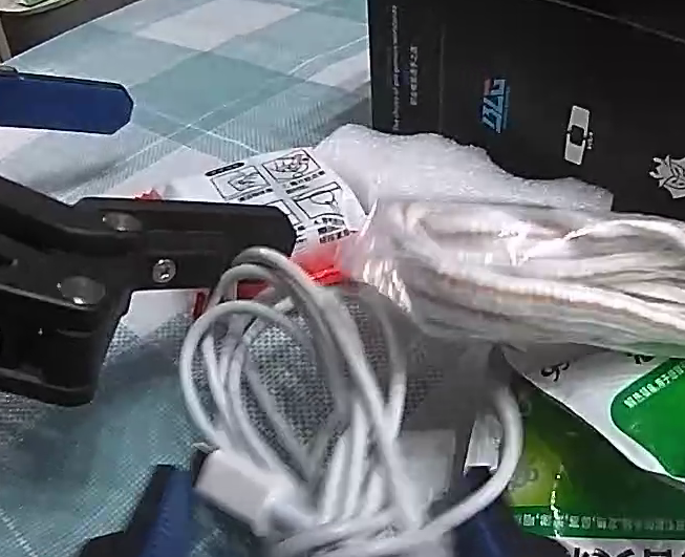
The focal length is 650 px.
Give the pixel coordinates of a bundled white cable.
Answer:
(365, 543)

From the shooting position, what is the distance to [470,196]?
178 millimetres

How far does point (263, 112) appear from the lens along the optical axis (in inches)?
10.52

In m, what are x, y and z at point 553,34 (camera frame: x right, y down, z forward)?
(0.058, -0.068, 0.163)

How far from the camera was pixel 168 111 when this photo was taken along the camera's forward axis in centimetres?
27.6

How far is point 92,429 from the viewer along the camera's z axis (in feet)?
0.49

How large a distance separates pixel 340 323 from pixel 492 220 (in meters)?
0.03

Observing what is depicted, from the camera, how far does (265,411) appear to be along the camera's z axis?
0.13m

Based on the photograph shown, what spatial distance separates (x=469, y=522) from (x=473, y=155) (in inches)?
4.81

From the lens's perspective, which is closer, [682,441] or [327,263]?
[682,441]

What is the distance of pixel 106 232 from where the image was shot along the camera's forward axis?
0.11 metres

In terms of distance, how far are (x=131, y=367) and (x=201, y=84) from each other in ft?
0.58

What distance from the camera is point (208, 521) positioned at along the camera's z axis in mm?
129

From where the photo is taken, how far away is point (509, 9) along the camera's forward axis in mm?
169

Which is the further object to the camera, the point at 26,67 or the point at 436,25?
the point at 26,67

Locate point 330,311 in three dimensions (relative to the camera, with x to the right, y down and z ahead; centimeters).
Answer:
(-0.2, 0.6, 11.9)

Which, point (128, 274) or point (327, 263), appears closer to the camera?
point (128, 274)
